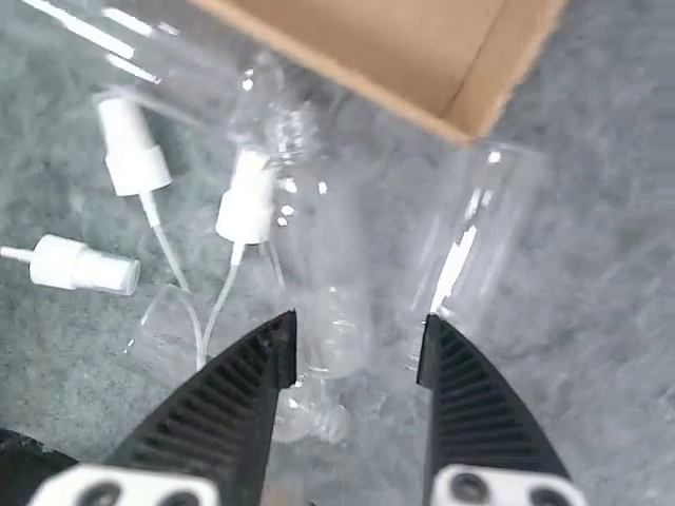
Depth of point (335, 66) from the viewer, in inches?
It's roughly 6.0in from the lens.
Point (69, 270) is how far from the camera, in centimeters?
21.4cm or so.
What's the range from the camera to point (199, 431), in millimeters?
Point (199, 431) sits about 90mm away.
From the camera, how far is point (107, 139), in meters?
0.198m.
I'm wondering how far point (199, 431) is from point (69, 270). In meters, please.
Straight line: 0.159m.
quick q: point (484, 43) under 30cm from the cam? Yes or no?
yes
